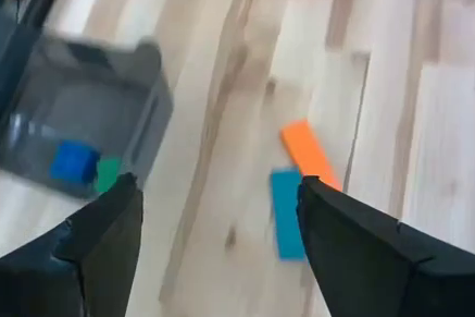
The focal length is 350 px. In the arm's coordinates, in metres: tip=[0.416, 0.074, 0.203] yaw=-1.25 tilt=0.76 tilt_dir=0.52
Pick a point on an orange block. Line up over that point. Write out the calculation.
Orange block: pixel (302, 146)
Where the gripper would land: (248, 244)
Error right in the image ≈ 0.052 m
Error up in the image ≈ 0.078 m
Image right, in the arm's axes = (cos(yaw), sin(yaw)) = (cos(-1.25), sin(-1.25)) = (0.315, -0.949)
Image up, in the arm's axes = (-sin(yaw), cos(yaw)) = (0.949, 0.315)
Move = error right × image right + error up × image up = 0.052 × (0.315, -0.949) + 0.078 × (0.949, 0.315) = (0.090, -0.025) m
New position = tip + move = (0.416, 0.074) + (0.090, -0.025) = (0.506, 0.049) m
Distance to move = √(0.090² + (-0.025)²) = 0.093 m
Lined up to begin with (within 0.02 m)? 0.093 ≥ 0.02, so no
